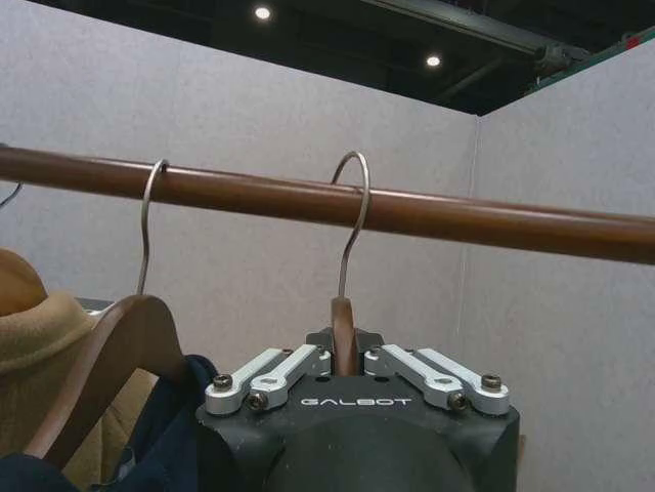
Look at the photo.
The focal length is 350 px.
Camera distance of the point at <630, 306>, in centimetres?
101.8

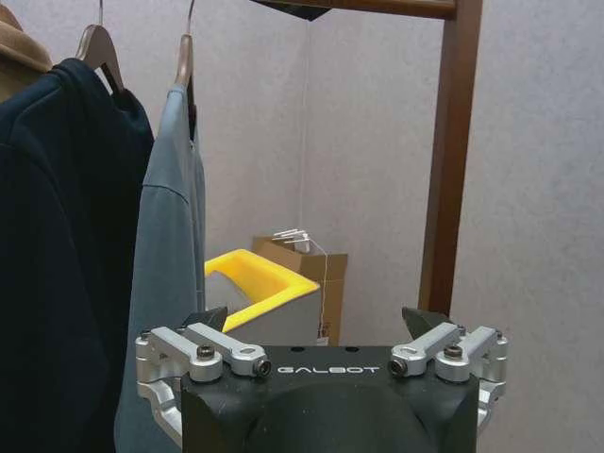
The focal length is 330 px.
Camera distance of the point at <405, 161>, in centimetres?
148.5

